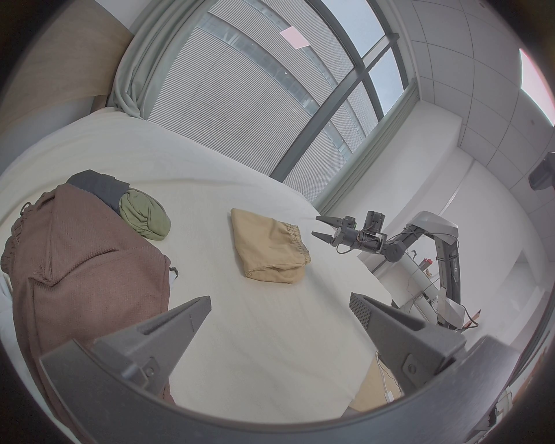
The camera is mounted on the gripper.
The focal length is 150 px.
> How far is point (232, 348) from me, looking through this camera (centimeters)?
Estimated at 19.6 cm.
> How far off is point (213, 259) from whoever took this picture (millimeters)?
317 mm.
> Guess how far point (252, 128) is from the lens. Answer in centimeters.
I'd say 117.2 cm.
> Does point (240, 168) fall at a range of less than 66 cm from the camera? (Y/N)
N
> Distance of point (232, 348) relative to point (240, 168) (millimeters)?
That's roughly 1051 mm.
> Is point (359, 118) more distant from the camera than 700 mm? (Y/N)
Y
